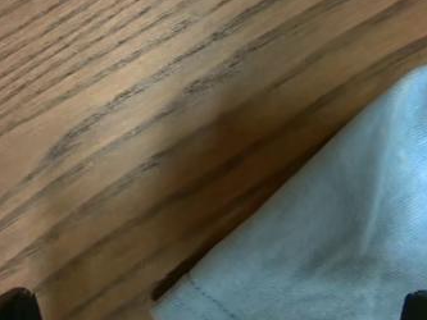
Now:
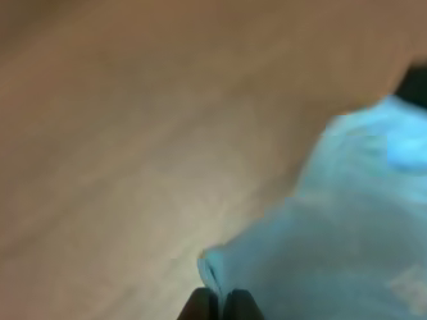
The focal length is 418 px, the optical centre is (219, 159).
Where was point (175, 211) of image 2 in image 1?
[76, 21]
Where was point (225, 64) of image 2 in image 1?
out of view
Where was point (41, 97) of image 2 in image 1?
out of view
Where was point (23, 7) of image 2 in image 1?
out of view
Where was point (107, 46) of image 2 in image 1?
out of view
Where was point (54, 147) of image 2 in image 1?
out of view
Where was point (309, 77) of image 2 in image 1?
out of view
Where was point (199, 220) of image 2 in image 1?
[143, 55]
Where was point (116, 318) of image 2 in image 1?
out of view
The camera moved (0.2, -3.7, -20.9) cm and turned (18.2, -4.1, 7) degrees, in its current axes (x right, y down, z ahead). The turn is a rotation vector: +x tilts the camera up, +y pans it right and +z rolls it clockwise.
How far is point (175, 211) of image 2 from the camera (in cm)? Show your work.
Same point in image 1: (76, 21)
Lens distortion: small
Without the rotation = (76, 21) rotated by (-18.2, 4.1, -7) degrees = (107, 175)
Disparity in x = 107 − 175 = -68 px
Pixels from centre = 107 − 219 = -112 px
Depth = (focal length × move right − pixels from centre × move ahead) / disparity = (418 × 0.2 − (-112) × (-20.9)) / (-68) = (83.6 − 2340.8) / (-68) = -2257.2 / (-68) = 33.2 cm
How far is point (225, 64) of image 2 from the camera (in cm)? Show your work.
Same point in image 1: out of view, so can't triangulate
Estimated depth ≈ 35.2 cm
